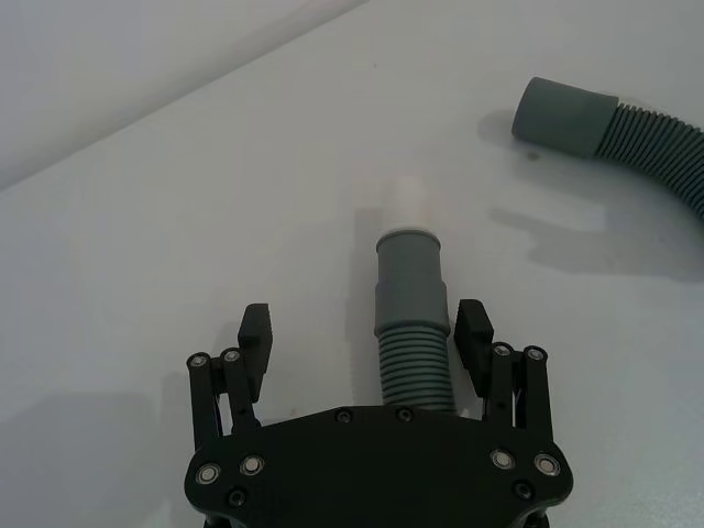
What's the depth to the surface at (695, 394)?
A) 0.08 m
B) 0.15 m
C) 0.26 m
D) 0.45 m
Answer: B
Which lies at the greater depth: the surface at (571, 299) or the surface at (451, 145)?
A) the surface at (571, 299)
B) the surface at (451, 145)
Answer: B
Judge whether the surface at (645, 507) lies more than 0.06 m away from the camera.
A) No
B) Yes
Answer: B
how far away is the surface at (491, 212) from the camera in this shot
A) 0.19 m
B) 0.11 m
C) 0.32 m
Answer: A
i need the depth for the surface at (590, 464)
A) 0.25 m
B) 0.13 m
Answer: B
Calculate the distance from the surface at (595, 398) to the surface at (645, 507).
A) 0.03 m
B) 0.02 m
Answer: A
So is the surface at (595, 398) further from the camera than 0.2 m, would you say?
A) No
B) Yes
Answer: A
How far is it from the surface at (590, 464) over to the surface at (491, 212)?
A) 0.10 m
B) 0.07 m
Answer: A
